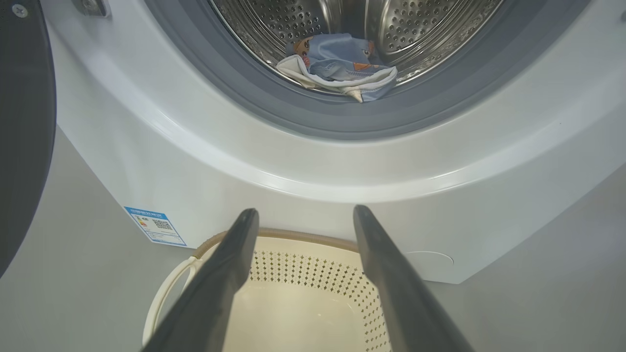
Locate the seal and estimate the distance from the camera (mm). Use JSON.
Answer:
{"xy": [274, 113], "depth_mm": 230}

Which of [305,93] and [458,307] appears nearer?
[305,93]

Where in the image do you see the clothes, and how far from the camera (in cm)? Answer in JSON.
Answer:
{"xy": [338, 66], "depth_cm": 27.1}

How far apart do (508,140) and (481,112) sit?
0.131 ft

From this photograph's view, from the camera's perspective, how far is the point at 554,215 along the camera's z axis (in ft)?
0.806

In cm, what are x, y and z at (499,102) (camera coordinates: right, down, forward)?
(15.1, -5.5, 18.8)

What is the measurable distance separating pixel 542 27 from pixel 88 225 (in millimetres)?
689

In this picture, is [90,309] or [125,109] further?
[90,309]

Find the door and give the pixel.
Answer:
(24, 122)

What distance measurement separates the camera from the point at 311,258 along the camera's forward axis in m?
0.360

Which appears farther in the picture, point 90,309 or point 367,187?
point 90,309

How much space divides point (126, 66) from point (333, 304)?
41.5cm

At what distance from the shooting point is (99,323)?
36.4cm

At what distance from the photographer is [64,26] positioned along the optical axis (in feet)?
0.547

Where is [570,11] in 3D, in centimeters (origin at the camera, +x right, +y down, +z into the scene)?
(16.2, -10.0, 13.7)

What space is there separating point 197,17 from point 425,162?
0.244 metres

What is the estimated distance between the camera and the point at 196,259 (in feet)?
0.997

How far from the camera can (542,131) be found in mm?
194

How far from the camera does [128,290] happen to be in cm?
40.3

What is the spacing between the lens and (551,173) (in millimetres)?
207
